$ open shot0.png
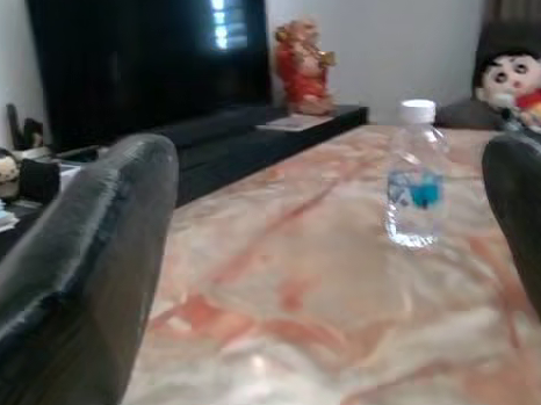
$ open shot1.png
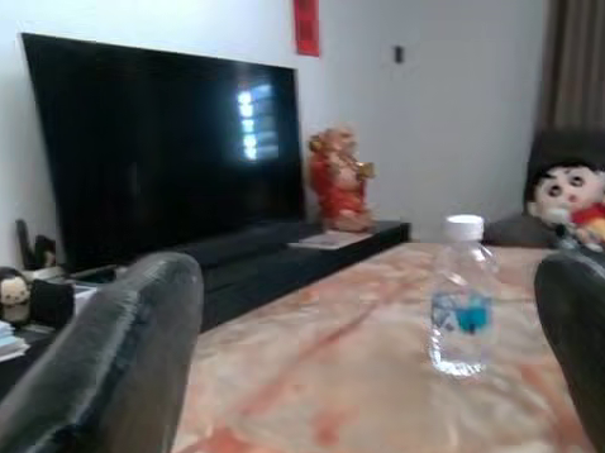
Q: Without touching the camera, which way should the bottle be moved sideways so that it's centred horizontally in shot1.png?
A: left
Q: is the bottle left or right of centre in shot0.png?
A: right
